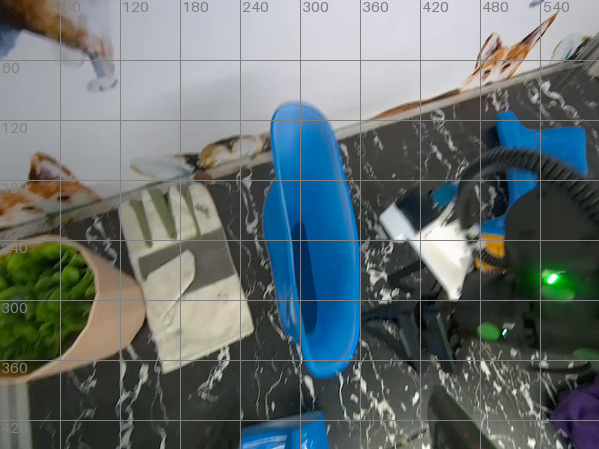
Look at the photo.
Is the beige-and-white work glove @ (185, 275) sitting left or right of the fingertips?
Left
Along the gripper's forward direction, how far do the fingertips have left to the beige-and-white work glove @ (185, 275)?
Approximately 29.1 centimetres
